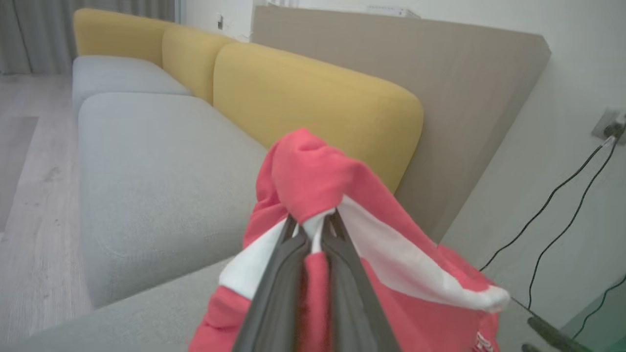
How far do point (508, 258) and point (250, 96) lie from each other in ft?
4.025

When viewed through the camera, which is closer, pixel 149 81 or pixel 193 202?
pixel 193 202

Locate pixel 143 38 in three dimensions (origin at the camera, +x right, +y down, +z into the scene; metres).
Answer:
(-1.447, -1.264, 1.969)

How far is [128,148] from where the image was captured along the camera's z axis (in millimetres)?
672

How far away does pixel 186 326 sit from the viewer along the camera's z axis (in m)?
0.300

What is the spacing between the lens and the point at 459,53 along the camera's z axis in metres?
0.697

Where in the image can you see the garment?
[313,171]

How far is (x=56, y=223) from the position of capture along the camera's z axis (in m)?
0.818

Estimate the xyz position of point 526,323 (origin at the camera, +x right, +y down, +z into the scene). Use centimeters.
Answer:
(40.3, 25.9, 42.9)

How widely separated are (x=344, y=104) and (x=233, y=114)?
0.739 metres

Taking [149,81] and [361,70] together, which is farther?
[149,81]

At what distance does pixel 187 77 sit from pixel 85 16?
3.526 feet

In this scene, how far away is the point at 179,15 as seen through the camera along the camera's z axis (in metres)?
2.544

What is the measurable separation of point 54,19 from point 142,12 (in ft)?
2.640

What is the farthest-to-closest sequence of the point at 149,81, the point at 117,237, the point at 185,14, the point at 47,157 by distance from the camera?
1. the point at 185,14
2. the point at 149,81
3. the point at 47,157
4. the point at 117,237

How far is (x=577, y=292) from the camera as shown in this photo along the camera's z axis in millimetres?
721

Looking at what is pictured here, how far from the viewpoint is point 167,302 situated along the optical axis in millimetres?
330

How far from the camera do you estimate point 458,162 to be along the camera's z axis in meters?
0.755
